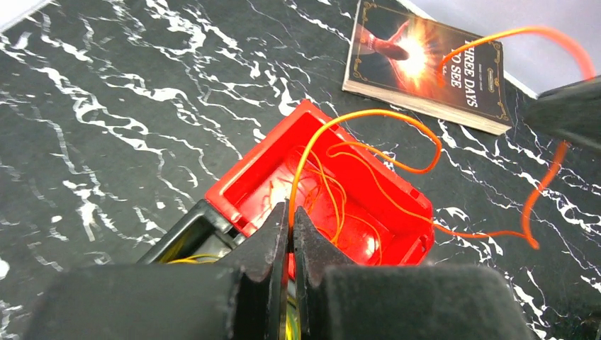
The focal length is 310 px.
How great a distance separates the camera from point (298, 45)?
0.38m

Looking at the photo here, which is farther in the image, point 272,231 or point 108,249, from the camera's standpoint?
point 108,249

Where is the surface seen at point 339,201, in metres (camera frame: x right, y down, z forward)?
(0.047, 0.030, 0.322)

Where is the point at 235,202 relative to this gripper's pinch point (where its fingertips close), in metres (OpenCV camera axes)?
(-0.052, 0.009, 0.133)

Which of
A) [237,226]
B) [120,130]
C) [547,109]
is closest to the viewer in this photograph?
[547,109]

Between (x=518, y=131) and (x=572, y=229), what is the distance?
0.13m

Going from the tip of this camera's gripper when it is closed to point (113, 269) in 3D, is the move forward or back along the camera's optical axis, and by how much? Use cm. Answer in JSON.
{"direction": "back", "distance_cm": 11.6}

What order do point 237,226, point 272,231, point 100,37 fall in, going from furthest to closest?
point 100,37 → point 237,226 → point 272,231

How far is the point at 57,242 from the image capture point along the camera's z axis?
271 millimetres

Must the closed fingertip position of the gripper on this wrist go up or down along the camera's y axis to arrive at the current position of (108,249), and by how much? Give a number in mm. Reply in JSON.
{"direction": "down", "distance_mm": 52}

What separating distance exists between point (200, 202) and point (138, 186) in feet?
0.36

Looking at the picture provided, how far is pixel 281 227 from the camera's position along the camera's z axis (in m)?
0.11

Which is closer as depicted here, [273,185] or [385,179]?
[385,179]

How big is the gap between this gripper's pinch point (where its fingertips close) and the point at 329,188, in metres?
0.18

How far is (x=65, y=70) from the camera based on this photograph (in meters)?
0.32

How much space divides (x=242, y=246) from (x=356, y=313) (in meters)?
0.07

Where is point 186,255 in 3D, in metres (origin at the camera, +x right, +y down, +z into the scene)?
(-0.095, 0.072, 0.265)

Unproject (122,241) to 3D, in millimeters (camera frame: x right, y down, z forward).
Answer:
(-158, 63, 280)

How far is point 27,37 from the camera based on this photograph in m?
0.32

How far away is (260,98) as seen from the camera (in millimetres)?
346

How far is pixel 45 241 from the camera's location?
0.883 feet

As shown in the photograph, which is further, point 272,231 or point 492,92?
point 492,92

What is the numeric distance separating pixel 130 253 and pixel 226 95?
7.39 inches

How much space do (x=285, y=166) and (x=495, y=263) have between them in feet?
0.83

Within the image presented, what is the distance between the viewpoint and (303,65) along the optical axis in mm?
369

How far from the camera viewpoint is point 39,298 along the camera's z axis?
0.26 metres

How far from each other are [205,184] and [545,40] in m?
0.46
